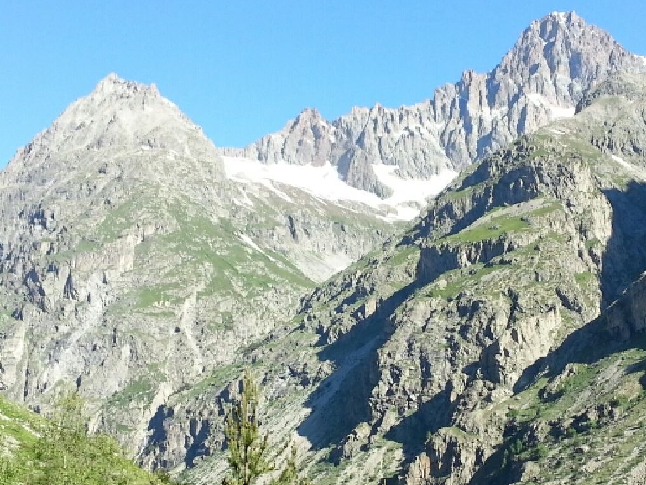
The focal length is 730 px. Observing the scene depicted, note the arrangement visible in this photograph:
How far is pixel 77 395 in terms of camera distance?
36.0 meters

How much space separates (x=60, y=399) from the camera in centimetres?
3419

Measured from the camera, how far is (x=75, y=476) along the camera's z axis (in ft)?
99.1

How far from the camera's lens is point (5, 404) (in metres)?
57.6

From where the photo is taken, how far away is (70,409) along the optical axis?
111 ft

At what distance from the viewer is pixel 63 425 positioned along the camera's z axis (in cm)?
3311

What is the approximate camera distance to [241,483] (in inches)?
747

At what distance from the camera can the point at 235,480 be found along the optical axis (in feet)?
62.3

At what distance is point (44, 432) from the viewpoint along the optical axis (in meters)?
35.5
